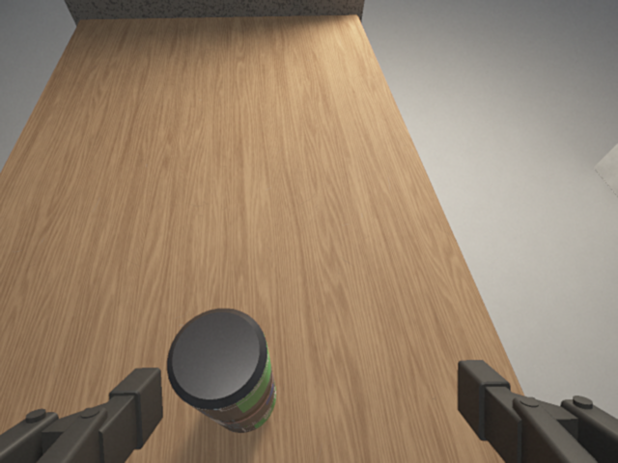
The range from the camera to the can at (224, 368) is 0.18 metres.
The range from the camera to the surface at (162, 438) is 0.27 metres.
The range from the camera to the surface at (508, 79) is 1.75 metres.
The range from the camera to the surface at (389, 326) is 0.33 metres.
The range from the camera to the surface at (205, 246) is 0.38 metres.
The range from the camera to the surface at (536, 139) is 1.49 metres.
